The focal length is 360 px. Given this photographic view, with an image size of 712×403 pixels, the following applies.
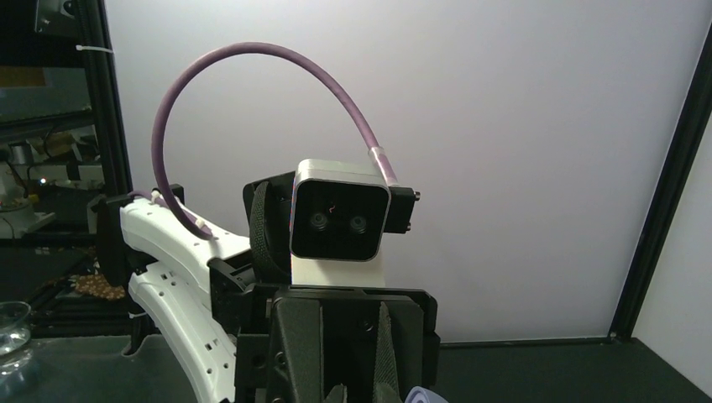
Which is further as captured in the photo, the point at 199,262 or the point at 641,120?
the point at 641,120

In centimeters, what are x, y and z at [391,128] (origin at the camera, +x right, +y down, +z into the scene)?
(6.8, -12.7, 61.7)

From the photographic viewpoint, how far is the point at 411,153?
24.98 inches

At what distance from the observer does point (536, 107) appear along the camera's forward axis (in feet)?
2.06

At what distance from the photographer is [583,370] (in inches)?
26.21

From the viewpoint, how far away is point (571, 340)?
2.444 feet

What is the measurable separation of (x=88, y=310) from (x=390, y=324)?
2.794 ft

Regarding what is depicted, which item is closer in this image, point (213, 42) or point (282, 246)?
point (282, 246)

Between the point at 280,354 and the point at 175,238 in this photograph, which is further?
the point at 175,238

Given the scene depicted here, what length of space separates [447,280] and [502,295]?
0.13 meters

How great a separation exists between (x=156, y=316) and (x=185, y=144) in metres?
0.29

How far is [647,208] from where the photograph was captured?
71.7 centimetres

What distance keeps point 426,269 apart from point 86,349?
64.7 centimetres

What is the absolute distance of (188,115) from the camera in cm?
58.8

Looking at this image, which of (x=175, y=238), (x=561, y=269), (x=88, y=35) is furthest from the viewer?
(x=561, y=269)

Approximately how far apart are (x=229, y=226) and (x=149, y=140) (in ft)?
0.64

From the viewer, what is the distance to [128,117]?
0.58m

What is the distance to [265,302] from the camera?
183 millimetres

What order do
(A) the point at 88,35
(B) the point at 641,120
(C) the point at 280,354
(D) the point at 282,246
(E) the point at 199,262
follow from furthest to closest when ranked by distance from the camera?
(B) the point at 641,120 > (A) the point at 88,35 > (E) the point at 199,262 > (D) the point at 282,246 > (C) the point at 280,354

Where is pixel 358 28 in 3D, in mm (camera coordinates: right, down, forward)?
(11, -271, 562)

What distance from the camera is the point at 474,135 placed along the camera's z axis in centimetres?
63.5

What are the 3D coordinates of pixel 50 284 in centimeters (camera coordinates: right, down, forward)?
(-71.0, 19.2, 84.8)

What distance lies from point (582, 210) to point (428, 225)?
0.31 metres
